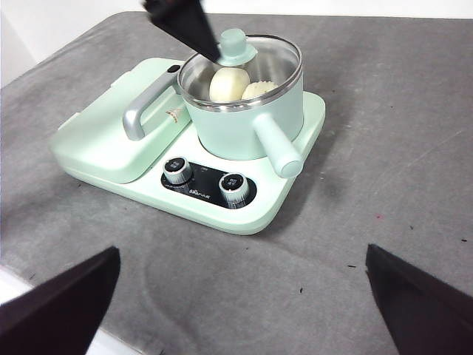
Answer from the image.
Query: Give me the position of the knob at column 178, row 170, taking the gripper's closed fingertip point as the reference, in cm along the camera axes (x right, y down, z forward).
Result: (-8.1, -3.7, 29.2)
